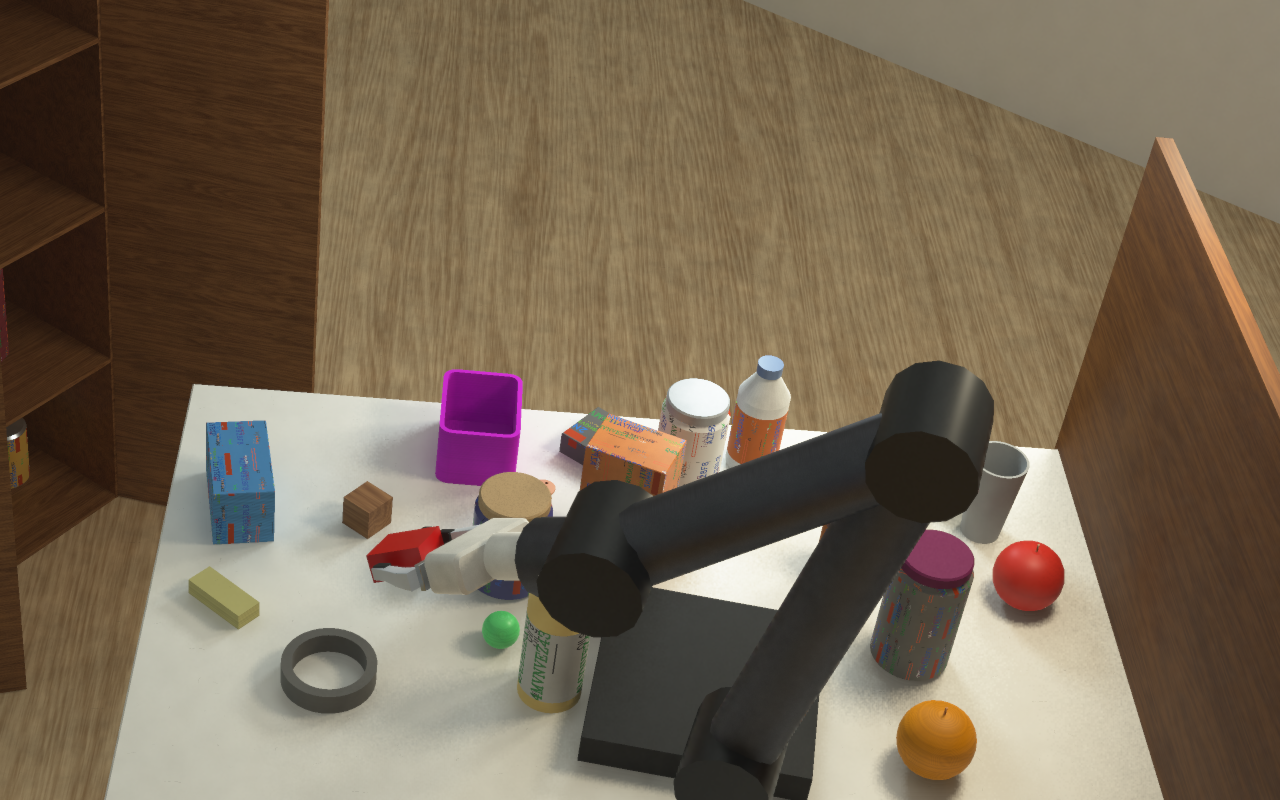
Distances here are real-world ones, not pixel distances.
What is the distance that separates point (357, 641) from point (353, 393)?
159.9 cm

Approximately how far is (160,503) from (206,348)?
0.348 m

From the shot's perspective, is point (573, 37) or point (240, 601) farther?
point (573, 37)

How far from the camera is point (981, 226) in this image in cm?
440.6

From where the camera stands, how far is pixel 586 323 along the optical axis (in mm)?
3954

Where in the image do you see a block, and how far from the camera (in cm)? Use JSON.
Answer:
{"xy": [405, 548], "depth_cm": 181.6}

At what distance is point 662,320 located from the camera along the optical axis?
399.3cm

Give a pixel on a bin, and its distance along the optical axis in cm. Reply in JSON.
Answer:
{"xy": [478, 426], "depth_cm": 246.8}

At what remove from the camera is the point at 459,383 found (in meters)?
2.438

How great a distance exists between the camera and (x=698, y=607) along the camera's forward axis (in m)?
2.226

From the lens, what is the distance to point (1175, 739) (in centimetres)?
212.2

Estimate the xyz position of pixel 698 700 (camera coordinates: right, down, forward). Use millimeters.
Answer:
(60, 306, 2119)

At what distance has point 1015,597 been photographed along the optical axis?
2305 millimetres

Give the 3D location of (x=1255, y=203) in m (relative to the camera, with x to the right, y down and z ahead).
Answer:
(1.356, -0.433, 4.581)

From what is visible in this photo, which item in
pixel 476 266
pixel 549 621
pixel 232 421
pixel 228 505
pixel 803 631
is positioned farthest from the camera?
pixel 476 266

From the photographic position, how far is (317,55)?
285.0 cm

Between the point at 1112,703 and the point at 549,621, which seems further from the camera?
the point at 1112,703

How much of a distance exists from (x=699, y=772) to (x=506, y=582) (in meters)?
0.452

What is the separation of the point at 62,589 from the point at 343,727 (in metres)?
1.303
